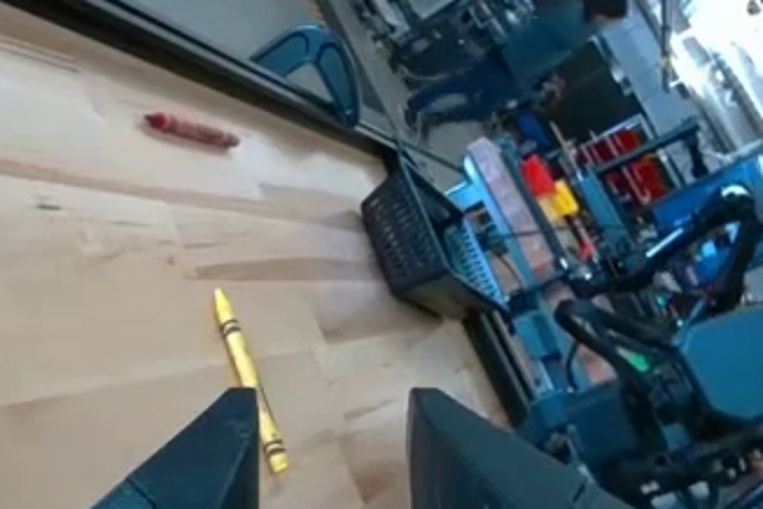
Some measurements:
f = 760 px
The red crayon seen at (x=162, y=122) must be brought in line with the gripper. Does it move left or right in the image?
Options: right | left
right
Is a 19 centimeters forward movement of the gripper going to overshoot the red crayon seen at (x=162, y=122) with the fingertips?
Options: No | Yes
No
